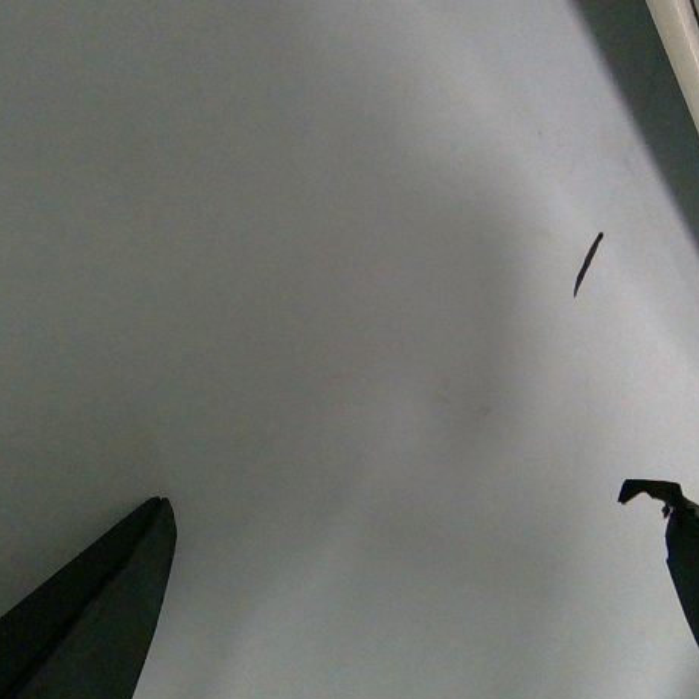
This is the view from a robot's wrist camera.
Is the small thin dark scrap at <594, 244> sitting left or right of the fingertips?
Right
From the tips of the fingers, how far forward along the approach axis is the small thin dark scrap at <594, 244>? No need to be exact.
10 cm
